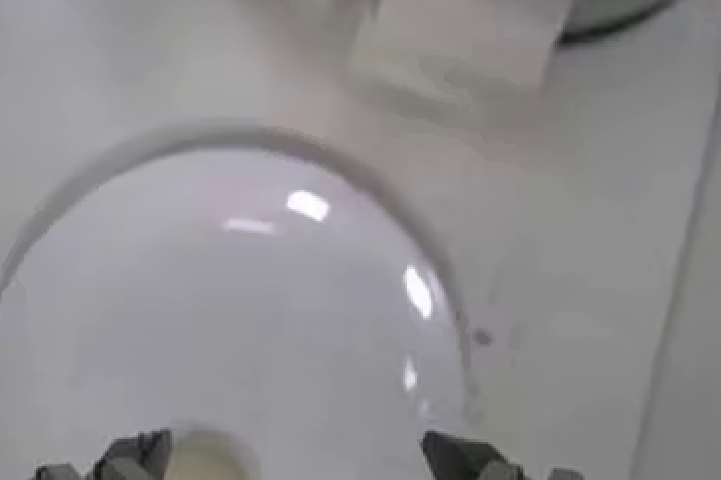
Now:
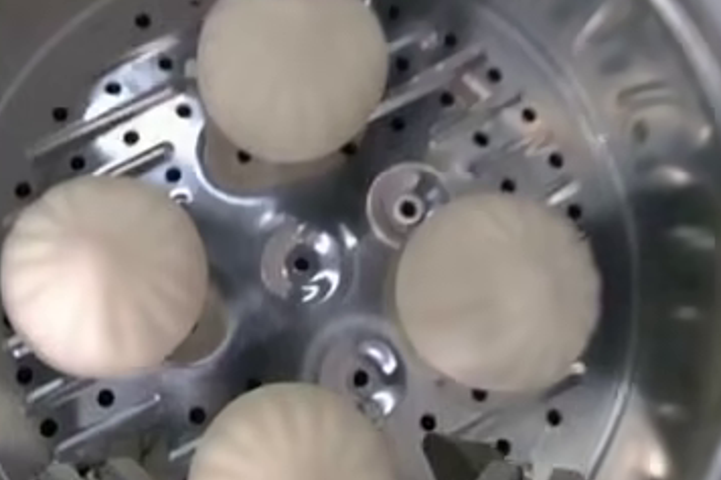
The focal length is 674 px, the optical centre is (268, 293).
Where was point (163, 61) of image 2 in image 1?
out of view
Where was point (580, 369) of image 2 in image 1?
out of view
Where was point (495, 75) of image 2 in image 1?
out of view
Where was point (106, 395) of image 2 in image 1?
out of view
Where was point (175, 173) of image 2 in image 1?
out of view
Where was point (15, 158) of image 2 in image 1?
out of view
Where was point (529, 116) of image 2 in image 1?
out of view
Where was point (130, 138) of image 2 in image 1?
out of view
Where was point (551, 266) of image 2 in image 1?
out of view
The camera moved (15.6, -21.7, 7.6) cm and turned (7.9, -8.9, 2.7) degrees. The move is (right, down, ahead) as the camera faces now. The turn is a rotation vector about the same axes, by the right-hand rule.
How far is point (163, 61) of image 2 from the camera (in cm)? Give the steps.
Match in image 1: out of view, so can't triangulate
Depth by eye ~ 28.5 cm
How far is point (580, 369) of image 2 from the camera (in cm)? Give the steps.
Match in image 1: out of view, so can't triangulate
Depth by eye ~ 26.9 cm
